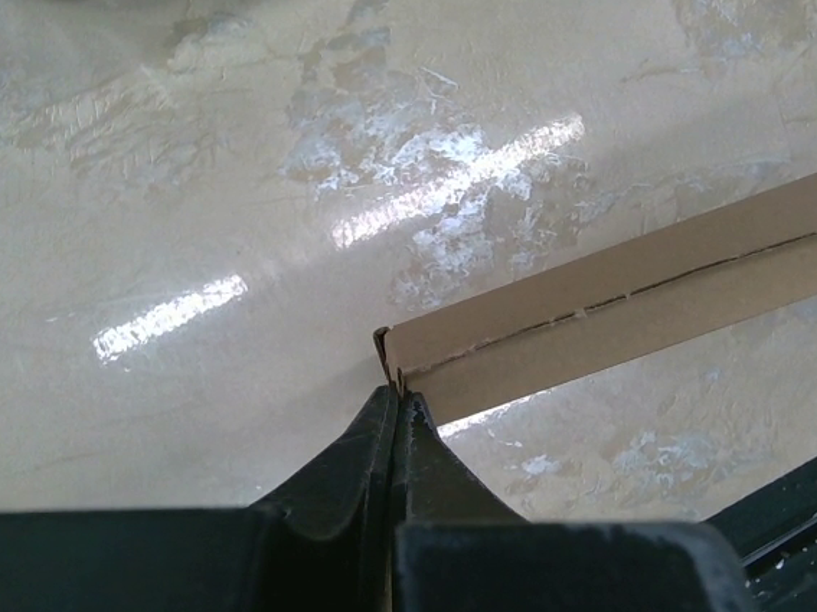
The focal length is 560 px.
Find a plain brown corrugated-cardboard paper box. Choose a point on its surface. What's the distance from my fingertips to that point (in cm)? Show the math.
Where the fingertips would meet: pixel (400, 402), depth: about 14.8 cm
Plain brown corrugated-cardboard paper box: pixel (801, 239), depth: about 16.7 cm
Ahead = object depth - fingertip depth = 16.7 - 14.8 = 1.9 cm
Right of the fingertips: about 11.9 cm
Down from the fingertips: about -4.5 cm
Distance = sqrt(ahead^2 + right^2 + down^2) = sqrt(1.9^2 + 11.9^2 + (-4.5)^2) = 12.9 cm
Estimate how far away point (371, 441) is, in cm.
10.4
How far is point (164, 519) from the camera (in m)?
0.034
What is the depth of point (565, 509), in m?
0.299
